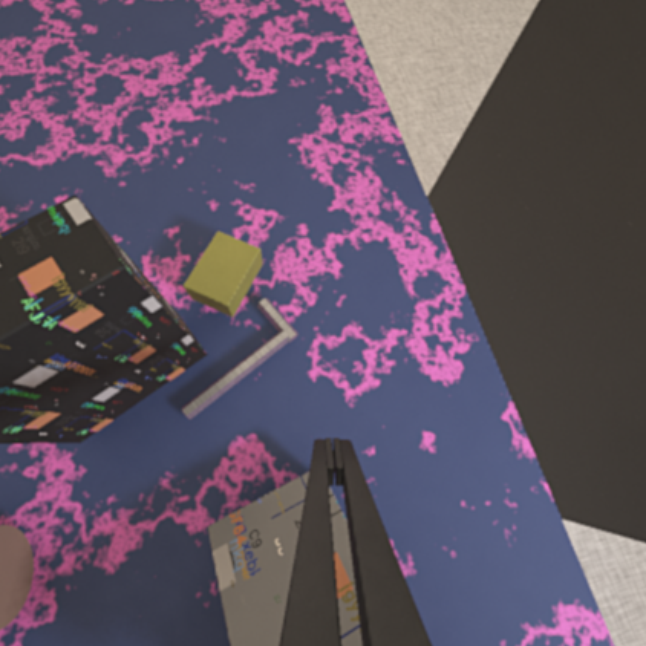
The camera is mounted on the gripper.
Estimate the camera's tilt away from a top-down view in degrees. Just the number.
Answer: 20
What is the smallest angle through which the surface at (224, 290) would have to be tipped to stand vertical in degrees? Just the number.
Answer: 89
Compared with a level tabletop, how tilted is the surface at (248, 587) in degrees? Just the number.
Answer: 31
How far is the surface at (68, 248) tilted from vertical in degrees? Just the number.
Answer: 90
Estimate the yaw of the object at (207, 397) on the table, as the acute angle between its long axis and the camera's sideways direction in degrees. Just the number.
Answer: 41
